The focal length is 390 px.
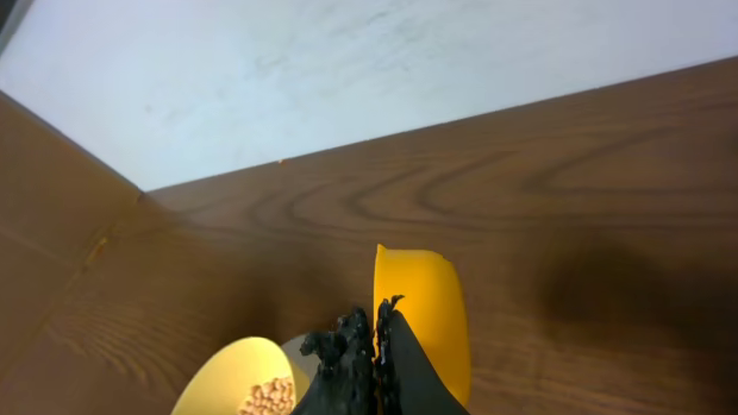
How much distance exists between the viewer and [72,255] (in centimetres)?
82.6

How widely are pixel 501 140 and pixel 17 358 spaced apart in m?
0.941

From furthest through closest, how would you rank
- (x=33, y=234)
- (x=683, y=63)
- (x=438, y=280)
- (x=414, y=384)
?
(x=33, y=234)
(x=683, y=63)
(x=438, y=280)
(x=414, y=384)

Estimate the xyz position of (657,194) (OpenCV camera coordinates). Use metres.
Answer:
(0.198, -0.009, 0.266)

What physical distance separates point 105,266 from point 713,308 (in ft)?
3.001

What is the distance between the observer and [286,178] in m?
0.574

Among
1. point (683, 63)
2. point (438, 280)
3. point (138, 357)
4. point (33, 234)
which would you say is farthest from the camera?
point (33, 234)

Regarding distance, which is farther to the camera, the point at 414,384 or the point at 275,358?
the point at 275,358

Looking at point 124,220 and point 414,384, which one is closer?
point 414,384

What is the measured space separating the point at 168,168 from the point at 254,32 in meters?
0.469

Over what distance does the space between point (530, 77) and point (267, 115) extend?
1.130ft

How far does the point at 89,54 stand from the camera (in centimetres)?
56.3

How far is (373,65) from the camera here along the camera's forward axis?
411 mm

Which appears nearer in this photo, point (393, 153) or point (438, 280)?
point (438, 280)

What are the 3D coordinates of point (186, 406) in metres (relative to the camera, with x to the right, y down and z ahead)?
(-0.130, 0.141, 0.270)

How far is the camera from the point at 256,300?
1.428 ft

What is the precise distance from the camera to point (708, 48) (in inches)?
11.79

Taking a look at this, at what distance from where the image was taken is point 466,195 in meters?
0.360

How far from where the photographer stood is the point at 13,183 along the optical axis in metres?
0.753

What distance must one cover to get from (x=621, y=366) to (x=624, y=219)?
102mm

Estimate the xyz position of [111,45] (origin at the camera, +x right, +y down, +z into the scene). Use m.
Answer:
(-0.362, -0.227, 0.530)

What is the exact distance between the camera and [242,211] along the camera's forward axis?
0.587m

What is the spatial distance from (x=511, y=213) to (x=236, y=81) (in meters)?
0.383
